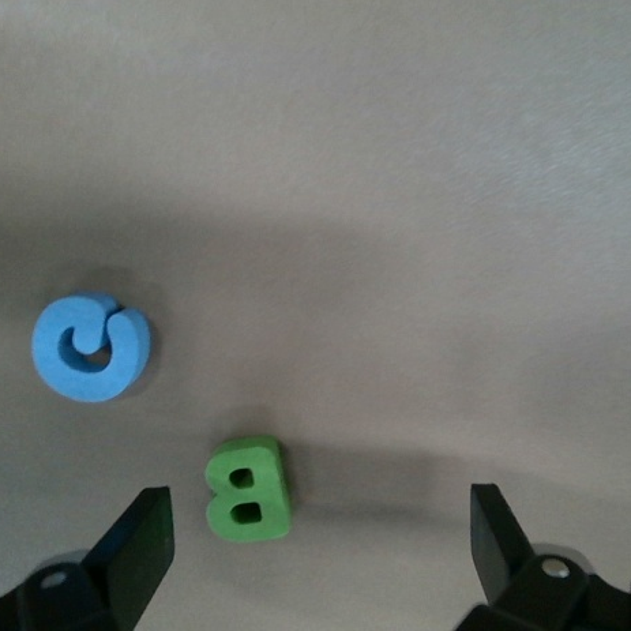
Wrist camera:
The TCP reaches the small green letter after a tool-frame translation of 0.023 m left, 0.006 m down and 0.004 m forward.
